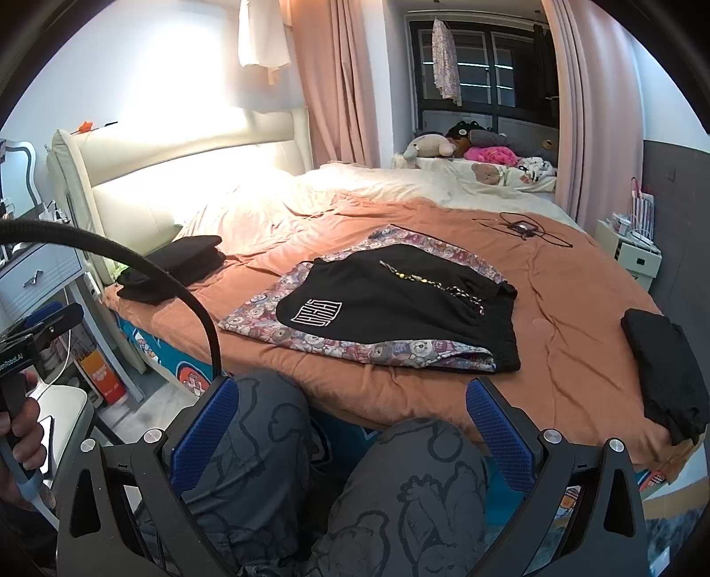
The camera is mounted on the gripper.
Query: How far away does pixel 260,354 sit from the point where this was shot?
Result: Roughly 15.3 inches.
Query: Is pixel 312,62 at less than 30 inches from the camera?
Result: No.
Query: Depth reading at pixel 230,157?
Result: Roughly 50.0 inches.
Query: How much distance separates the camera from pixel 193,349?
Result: Roughly 17.3 inches.
